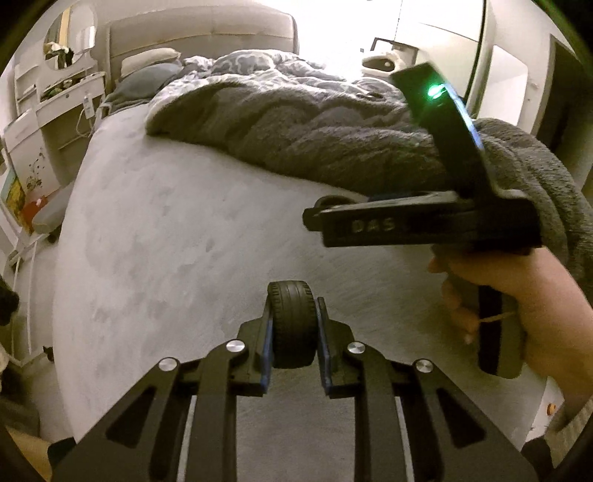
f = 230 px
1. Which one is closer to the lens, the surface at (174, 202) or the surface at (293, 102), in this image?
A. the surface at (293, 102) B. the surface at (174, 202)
B. the surface at (174, 202)
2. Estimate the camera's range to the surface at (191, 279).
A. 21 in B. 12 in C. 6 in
C. 6 in
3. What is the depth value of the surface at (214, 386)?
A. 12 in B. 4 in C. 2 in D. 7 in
C. 2 in
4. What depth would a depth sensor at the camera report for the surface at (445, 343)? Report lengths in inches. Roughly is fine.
5 in
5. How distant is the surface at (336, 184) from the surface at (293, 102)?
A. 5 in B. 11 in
A. 5 in
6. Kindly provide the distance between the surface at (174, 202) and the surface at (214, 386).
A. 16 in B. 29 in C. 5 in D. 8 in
D. 8 in
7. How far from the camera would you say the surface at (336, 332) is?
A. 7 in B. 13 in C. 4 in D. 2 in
C. 4 in
